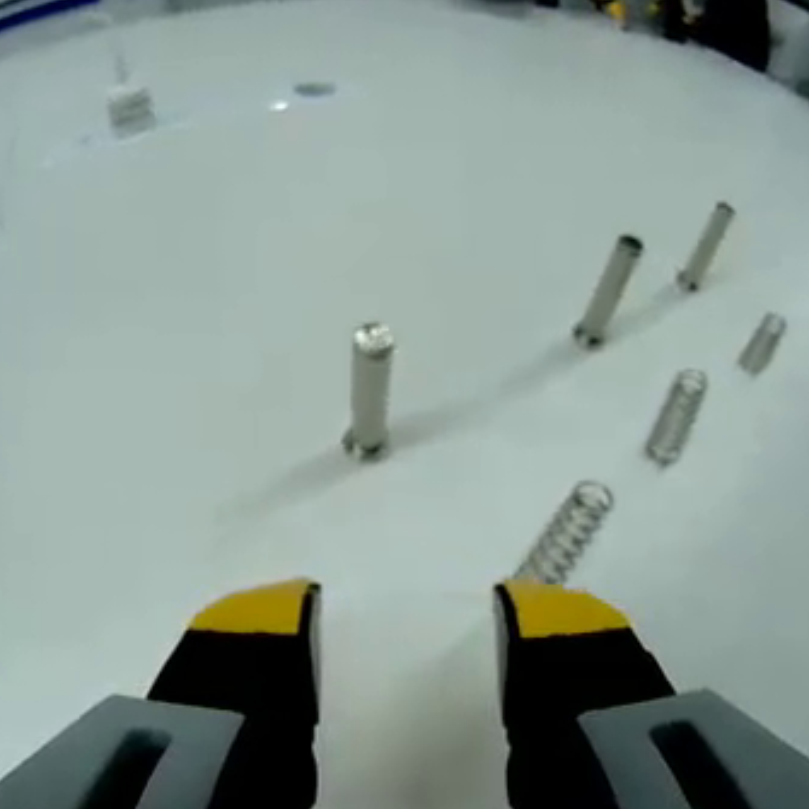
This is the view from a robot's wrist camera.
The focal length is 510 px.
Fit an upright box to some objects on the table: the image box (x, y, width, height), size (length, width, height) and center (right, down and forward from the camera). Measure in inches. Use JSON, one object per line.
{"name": "silver metal cylinder", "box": [343, 324, 53, 137], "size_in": [0.5, 0.5, 2.3], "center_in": [-0.4, 0.0, 6.5]}

